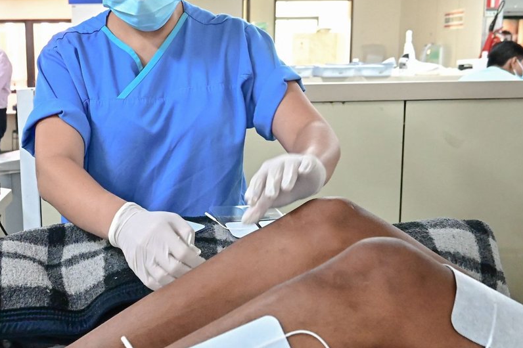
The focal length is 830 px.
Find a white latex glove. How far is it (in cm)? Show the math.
Position in the image: (154, 244)
Opposite edges: (114, 215), (192, 269)
Size in the image = √((192 − 114)² + (269 − 215)²) = 95 px
Real size ≈ 10.5 cm
Distance from the camera = focal length × real size / size in the image = 830 × 10.5 / 95 = 91.7 cm
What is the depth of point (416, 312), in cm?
73.3
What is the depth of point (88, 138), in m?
1.12
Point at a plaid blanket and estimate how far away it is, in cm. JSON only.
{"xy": [44, 293], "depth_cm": 100.9}
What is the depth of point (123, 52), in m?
1.16
